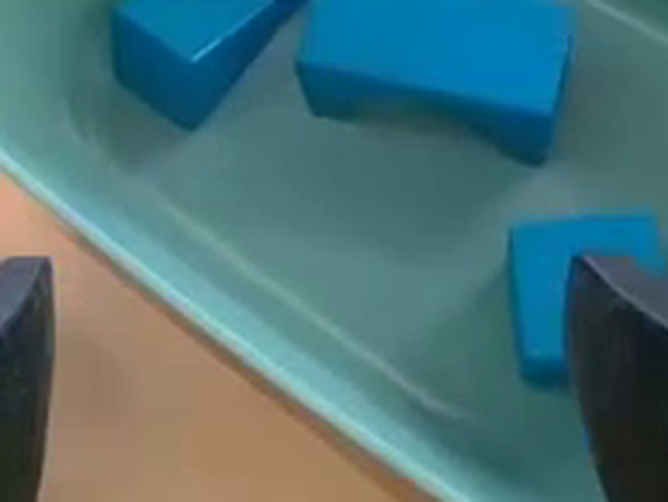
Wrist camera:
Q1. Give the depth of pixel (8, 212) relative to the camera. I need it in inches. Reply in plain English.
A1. The z-distance from the camera to pixel (8, 212) is 11.9 in.

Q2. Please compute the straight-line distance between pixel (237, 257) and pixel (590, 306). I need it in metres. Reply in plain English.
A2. From pixel (237, 257) to pixel (590, 306) it is 0.188 m.

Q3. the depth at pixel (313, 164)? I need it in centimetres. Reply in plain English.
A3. Seen from the camera, pixel (313, 164) lies at a depth of 29.0 cm.

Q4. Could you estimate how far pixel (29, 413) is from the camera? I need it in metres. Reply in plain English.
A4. Seen from the camera, pixel (29, 413) lies at a depth of 0.096 m.

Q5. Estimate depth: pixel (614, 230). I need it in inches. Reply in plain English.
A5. The camera sees pixel (614, 230) at a depth of 9.8 in.

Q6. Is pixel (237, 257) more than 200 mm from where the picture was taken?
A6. Yes.

